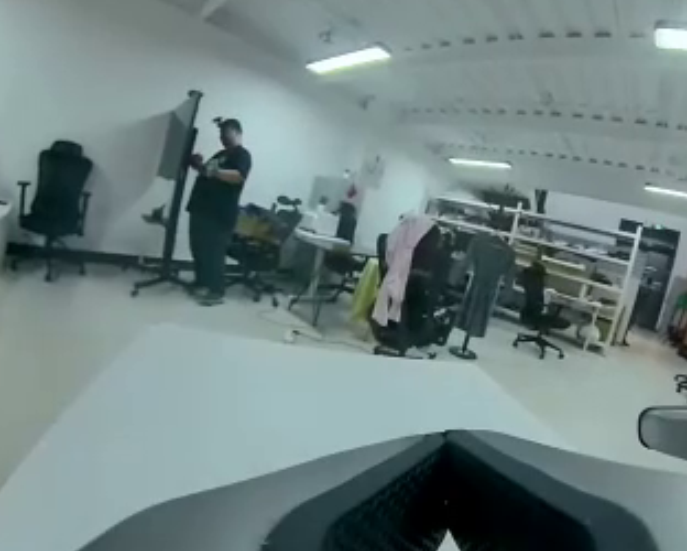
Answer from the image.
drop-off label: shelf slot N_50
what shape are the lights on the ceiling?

long rectangles

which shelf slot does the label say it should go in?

N_50

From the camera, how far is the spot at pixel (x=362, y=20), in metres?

2.61 metres.

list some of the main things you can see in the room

a person, office chairs, a screen on a stand, shelves, ceiling lights

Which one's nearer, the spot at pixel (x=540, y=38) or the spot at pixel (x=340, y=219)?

The spot at pixel (x=540, y=38).

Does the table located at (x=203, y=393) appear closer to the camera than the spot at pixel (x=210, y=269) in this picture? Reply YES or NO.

YES.

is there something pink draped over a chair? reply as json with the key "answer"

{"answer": "yes"}

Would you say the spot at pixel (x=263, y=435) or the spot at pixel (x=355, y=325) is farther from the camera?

The spot at pixel (x=355, y=325).

